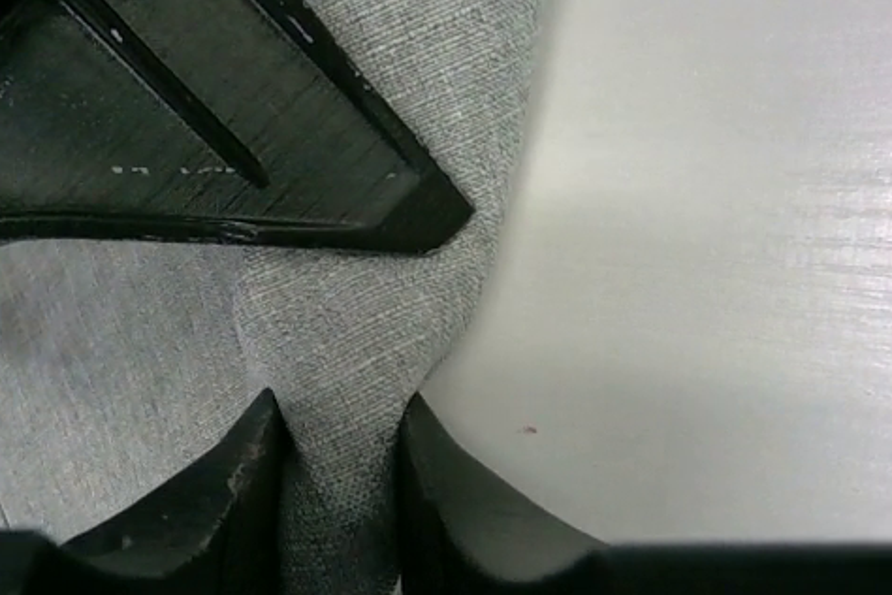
what sideways move puts the gripper in line with the cloth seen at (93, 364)?
=> left by 68 millimetres
